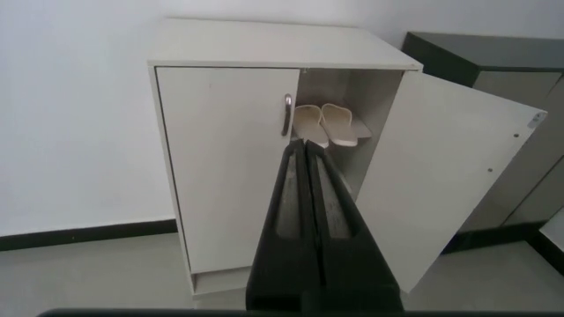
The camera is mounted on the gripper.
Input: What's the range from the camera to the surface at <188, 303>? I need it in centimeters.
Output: approximately 89.6 centimeters
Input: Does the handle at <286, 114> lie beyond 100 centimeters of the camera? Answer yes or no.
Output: no
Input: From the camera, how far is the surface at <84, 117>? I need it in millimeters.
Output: approximately 745 millimeters
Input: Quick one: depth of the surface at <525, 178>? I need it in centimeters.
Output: approximately 95.5 centimeters
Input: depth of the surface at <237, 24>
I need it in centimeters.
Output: approximately 64.2 centimeters
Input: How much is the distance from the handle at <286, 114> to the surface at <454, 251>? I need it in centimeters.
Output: approximately 113.3 centimeters
